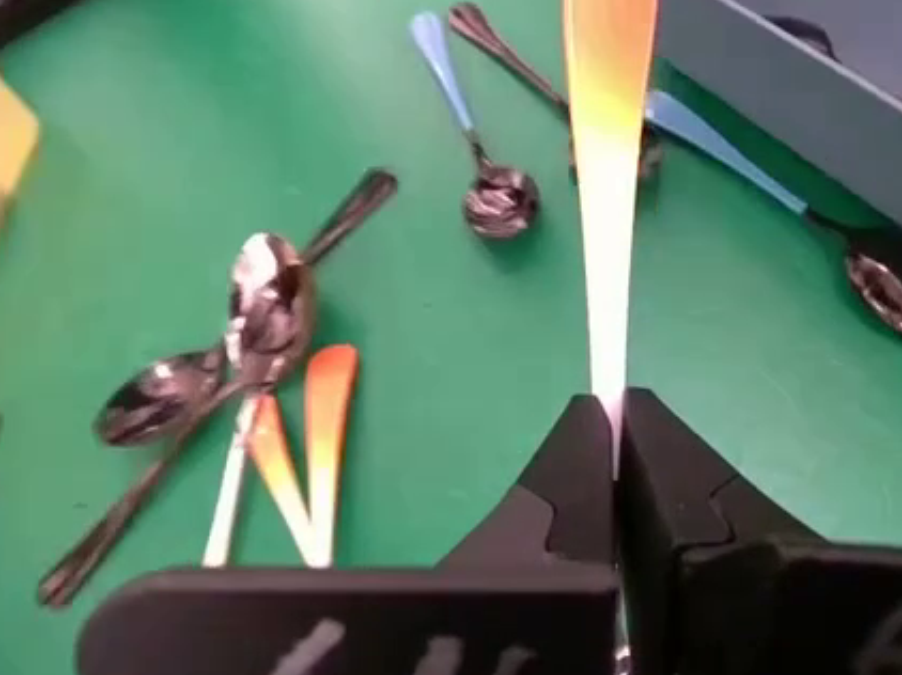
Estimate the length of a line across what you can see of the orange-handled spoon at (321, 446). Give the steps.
Physical span ≈ 7.3 cm
Endpoints: (312, 521), (335, 346)
Span in the image = √((335 − 312)² + (521 − 346)²) = 177 px
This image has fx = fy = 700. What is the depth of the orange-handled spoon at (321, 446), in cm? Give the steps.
Depth = focal length × physical span / span in the image = 700 × 7.3 / 177 = 28.9 cm
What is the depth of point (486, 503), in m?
0.261
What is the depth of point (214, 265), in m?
0.341
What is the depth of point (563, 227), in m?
0.310
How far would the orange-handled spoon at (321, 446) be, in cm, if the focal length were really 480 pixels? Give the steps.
Depth = focal length × physical span / span in the image = 480 × 7.3 / 177 = 19.8 cm
